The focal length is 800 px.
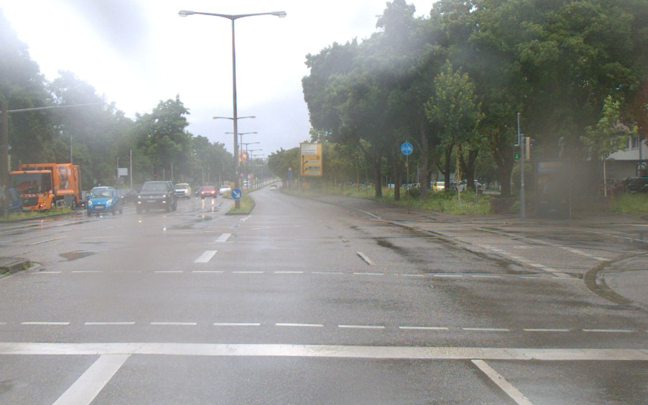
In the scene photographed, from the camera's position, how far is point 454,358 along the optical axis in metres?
7.37

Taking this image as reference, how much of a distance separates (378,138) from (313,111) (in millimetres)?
10738

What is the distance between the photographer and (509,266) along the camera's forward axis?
50.9 ft

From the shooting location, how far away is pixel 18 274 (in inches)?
533

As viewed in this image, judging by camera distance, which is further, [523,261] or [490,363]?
[523,261]

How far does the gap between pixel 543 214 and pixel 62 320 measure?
27.9 meters

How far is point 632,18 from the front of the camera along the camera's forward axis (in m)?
45.8

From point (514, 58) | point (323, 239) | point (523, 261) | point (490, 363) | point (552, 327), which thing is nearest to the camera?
point (490, 363)

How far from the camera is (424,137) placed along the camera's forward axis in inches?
1947

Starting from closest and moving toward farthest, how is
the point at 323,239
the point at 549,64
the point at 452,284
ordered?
1. the point at 452,284
2. the point at 323,239
3. the point at 549,64

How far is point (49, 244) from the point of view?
20.5 m

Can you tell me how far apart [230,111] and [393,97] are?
10.5 meters

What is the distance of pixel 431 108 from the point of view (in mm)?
47840

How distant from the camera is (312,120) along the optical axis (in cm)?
6804

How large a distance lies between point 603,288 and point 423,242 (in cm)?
784

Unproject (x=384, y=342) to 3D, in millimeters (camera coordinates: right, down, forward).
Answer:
(604, 1331, 8032)

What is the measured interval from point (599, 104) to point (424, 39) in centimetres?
1044

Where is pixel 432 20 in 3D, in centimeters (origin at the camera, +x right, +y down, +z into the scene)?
(635, -1021, 4716)

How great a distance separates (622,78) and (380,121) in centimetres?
1374

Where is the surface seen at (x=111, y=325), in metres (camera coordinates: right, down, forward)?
(-2.30, 1.27, 8.65)

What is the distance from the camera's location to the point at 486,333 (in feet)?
28.6

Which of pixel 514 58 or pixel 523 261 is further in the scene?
pixel 514 58

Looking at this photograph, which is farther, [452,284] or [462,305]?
[452,284]
